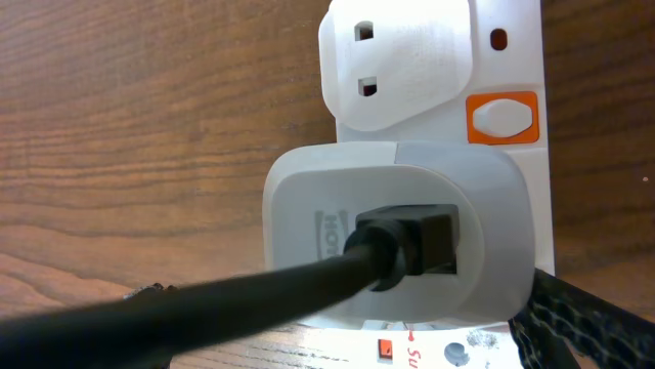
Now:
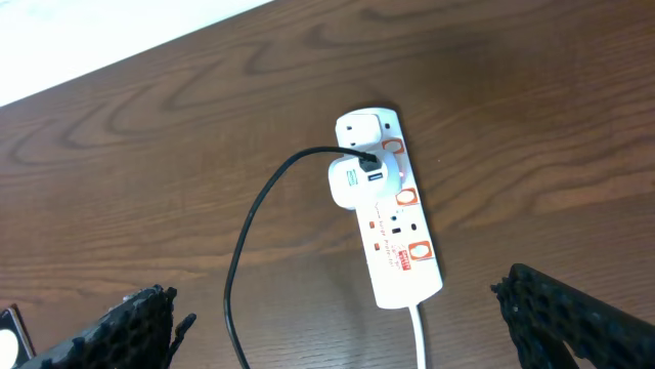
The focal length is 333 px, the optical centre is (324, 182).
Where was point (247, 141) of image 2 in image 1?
[134, 42]
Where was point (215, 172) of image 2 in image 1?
[76, 105]
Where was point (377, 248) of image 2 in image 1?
out of view
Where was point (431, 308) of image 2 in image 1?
out of view
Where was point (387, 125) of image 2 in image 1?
[499, 37]
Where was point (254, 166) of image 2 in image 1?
[144, 104]
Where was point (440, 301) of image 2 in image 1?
out of view
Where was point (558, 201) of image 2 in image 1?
out of view
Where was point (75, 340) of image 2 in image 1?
on the gripper
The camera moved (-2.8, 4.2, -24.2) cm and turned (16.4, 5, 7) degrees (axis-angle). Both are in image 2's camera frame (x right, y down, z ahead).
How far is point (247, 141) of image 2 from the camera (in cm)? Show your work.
Same point in image 1: (134, 42)
Lens distortion: small
With the camera's turn undone = (134, 42) rotated by (-16.4, -5, -7) degrees = (98, 165)
Disparity in x = 98 − 247 = -149 px
Pixels from centre = 98 − 324 = -226 px
Depth = (focal length × move right − pixels from centre × move ahead) ÷ disparity = (333 × (-2.8) − (-226) × (-24.2)) ÷ (-149) = (-932.4 − 5469.2) ÷ (-149) = -6401.6 ÷ (-149) = 43.0 cm
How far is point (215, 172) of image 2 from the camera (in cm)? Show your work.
Same point in image 1: (76, 105)
Lens distortion: small
With the camera's turn undone = (76, 105) rotated by (-16.4, -5, -7) degrees = (29, 234)
Disparity in x = 29 − 215 = -186 px
Pixels from centre = 29 − 324 = -295 px
Depth = (focal length × move right − pixels from centre × move ahead) ÷ disparity = (333 × (-2.8) − (-295) × (-24.2)) ÷ (-186) = (-932.4 − 7139) ÷ (-186) = -8071.4 ÷ (-186) = 43.4 cm
